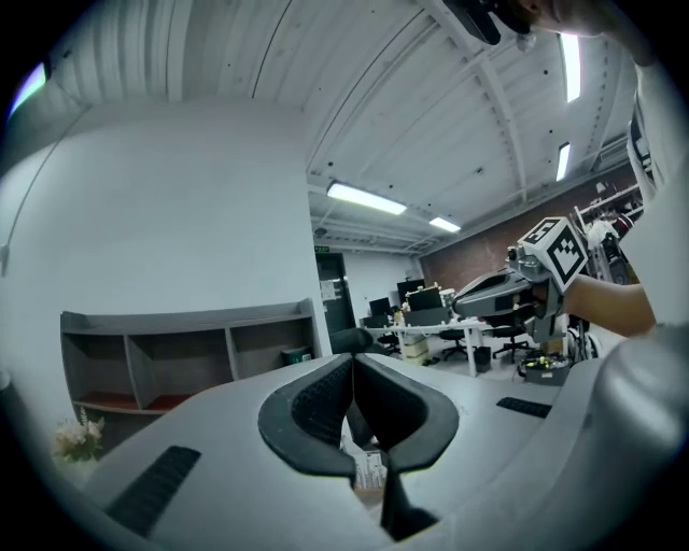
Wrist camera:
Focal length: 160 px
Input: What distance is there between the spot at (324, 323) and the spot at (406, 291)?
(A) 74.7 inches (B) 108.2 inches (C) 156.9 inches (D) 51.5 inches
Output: (C)
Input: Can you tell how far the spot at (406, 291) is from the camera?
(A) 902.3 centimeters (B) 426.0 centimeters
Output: (B)
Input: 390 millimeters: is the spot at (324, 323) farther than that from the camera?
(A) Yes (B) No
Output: (A)
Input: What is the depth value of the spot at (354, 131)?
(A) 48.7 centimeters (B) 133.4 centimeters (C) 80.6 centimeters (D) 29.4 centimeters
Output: (B)
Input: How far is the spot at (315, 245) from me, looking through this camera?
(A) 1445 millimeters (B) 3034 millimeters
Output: (B)
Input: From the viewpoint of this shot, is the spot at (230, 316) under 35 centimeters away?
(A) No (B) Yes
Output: (A)
